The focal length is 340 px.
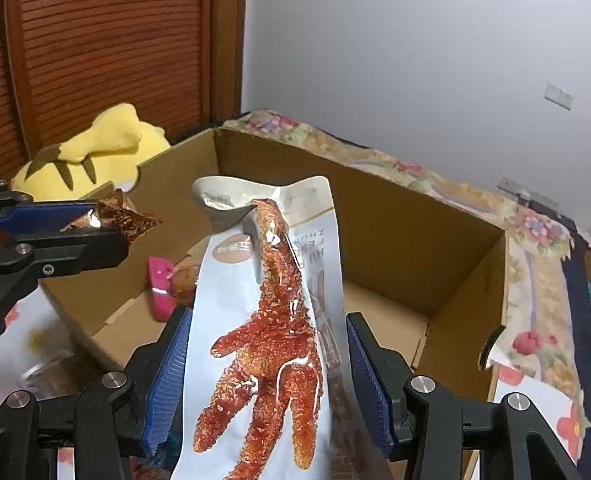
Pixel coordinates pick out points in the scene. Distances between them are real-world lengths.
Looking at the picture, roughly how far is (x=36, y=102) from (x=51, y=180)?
0.973 ft

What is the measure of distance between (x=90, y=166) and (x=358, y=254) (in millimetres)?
584

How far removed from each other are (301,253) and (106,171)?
25.41 inches

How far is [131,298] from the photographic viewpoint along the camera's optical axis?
1.009 ft

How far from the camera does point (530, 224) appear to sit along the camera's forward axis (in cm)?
102.6

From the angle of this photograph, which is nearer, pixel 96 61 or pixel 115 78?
pixel 96 61

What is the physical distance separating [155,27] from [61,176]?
2.016ft

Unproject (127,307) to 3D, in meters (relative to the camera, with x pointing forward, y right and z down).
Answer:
(0.301, -0.164, 0.068)

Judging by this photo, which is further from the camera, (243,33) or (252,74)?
(252,74)

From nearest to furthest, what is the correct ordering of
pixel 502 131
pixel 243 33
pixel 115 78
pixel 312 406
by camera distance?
pixel 312 406 → pixel 115 78 → pixel 502 131 → pixel 243 33

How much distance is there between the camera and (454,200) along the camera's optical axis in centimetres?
108.1

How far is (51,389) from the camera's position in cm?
19.5

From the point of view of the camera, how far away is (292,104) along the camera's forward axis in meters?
2.141

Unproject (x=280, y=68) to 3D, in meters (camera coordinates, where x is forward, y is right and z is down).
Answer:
(2.020, -0.082, -1.122)

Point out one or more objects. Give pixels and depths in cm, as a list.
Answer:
- packet [128,221]: 14.2 cm
- box [387,204]: 29.3 cm
- white chicken-foot pouch [271,348]: 10.9 cm

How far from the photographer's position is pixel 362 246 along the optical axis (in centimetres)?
32.8

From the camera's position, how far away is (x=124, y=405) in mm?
69

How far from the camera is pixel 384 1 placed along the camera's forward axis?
148.5 centimetres
